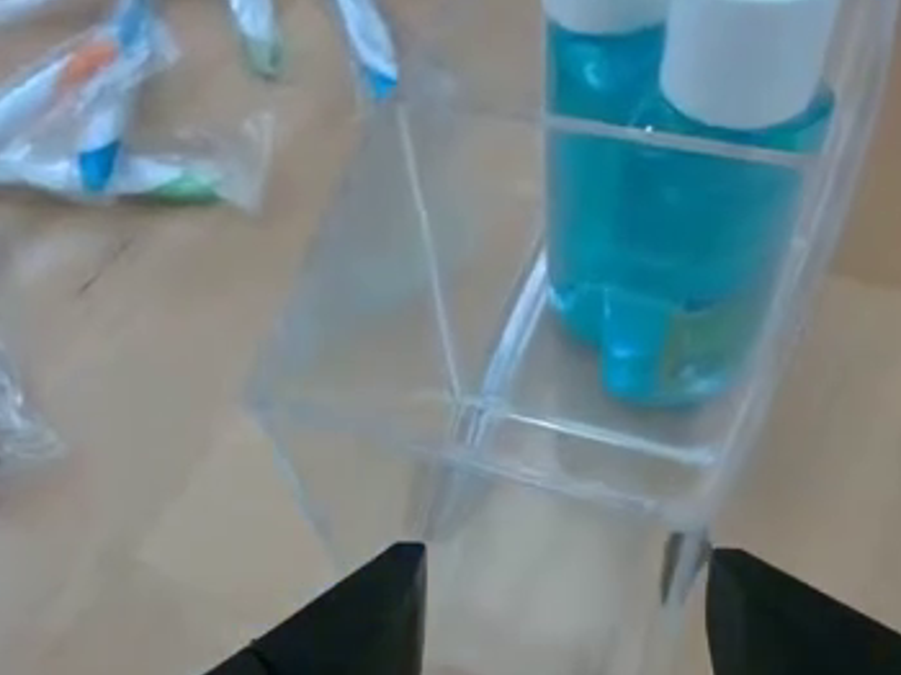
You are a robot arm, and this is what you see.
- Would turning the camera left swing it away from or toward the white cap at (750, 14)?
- away from
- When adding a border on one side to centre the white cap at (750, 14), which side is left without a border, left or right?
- left
